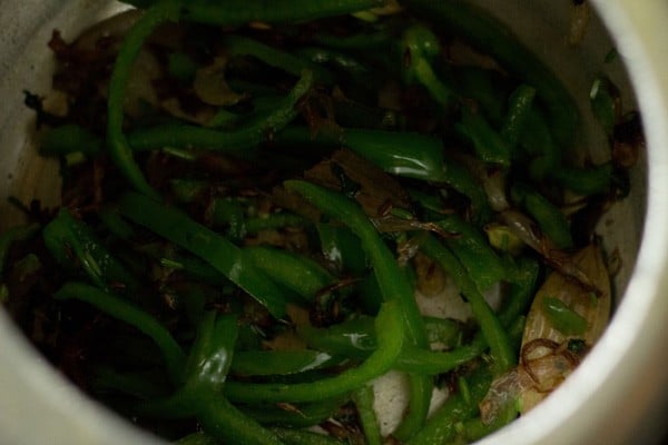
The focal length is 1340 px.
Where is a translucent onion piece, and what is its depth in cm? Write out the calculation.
Pixel: (547, 332)
Opposite edges: (522, 412), (598, 247)
Size in the image = sqrt((598 - 522)^2 + (412 - 247)^2) = 182 px
Actual size ≈ 4.4 cm
Distance = focal length * actual size / size in the image = 1340 * 4.4 / 182 = 32.4 cm
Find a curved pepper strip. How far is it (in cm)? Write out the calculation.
Pixel: (384, 280)
Opposite edges: (315, 185), (424, 418)
Size in the image = sqrt((424 - 315)^2 + (418 - 185)^2) = 257 px
Actual size ≈ 6.1 cm
Distance = focal length * actual size / size in the image = 1340 * 6.1 / 257 = 31.8 cm
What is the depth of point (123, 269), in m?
0.33
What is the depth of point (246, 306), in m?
0.33
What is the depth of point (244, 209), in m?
0.33
